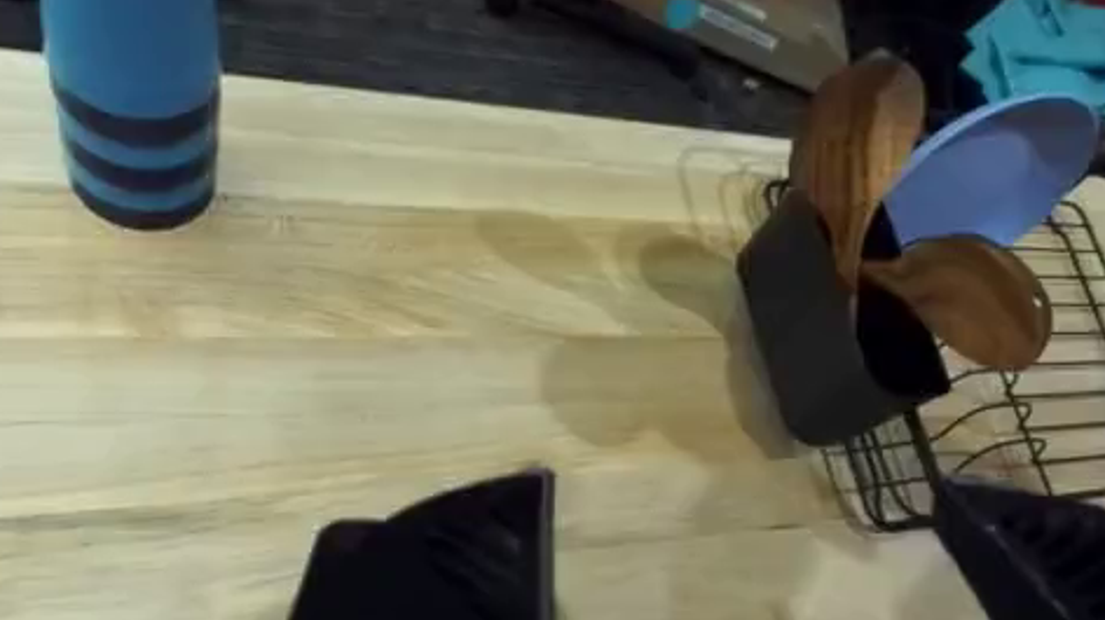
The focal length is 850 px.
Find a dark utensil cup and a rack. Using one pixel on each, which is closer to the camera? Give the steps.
Dark utensil cup: pixel (853, 361), depth ≈ 46.8 cm
Rack: pixel (1019, 426), depth ≈ 67.9 cm
Comparison: 46.8 < 67.9
Answer: dark utensil cup
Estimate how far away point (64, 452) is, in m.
0.415
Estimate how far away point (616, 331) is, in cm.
56.6
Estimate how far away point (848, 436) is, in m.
0.523
